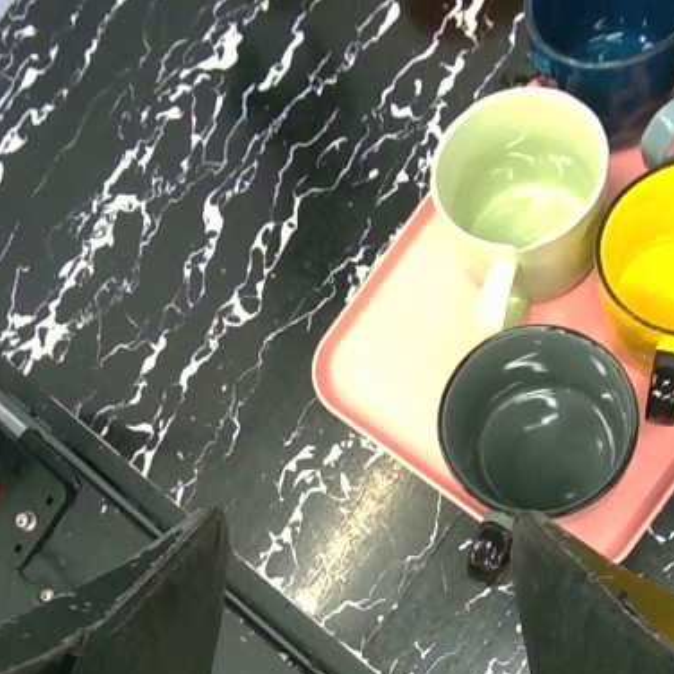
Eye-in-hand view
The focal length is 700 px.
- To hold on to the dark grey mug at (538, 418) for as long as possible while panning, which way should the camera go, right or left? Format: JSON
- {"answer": "right"}
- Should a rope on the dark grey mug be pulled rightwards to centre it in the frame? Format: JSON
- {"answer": "no"}
